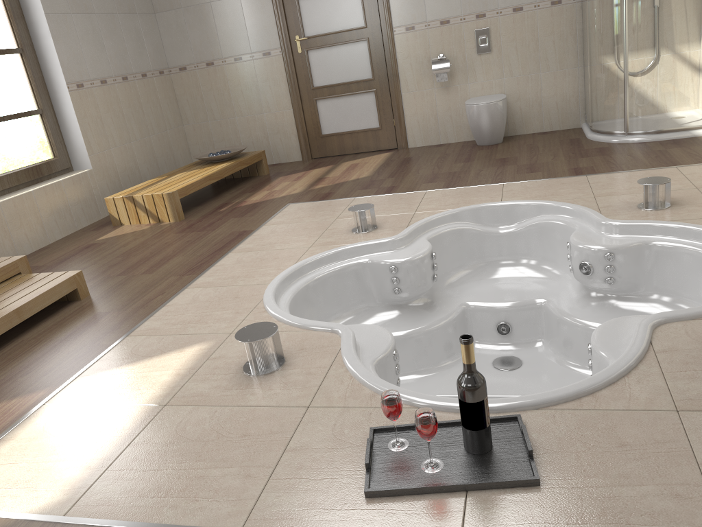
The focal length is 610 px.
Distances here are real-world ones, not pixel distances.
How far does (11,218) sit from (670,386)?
406 centimetres

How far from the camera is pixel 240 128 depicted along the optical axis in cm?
607

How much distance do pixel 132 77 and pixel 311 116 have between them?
1650mm

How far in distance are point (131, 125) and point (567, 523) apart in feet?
16.8

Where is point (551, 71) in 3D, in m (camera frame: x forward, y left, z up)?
(5.16, -1.70, 1.63)

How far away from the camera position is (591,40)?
452 cm

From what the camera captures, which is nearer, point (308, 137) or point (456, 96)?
point (456, 96)

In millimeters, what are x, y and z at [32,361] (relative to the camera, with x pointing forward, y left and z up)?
(2489, 1304, -400)

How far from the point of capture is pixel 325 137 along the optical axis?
5.90m

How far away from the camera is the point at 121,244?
406cm

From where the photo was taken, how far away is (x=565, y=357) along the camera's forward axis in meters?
2.99

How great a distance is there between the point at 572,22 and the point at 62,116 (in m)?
4.18

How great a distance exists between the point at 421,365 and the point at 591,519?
1854mm

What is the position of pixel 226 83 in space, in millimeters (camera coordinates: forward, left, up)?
(5933, 1214, 1756)

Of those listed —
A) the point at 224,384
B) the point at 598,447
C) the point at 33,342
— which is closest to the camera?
the point at 598,447

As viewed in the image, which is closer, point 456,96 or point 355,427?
point 355,427

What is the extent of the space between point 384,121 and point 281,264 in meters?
2.97

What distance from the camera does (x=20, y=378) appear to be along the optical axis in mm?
2352

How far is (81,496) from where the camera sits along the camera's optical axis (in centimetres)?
161

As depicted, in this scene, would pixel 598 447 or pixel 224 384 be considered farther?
pixel 224 384

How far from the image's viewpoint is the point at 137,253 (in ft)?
12.4

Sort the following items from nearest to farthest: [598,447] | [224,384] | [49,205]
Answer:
1. [598,447]
2. [224,384]
3. [49,205]

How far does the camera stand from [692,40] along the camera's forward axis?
407 cm
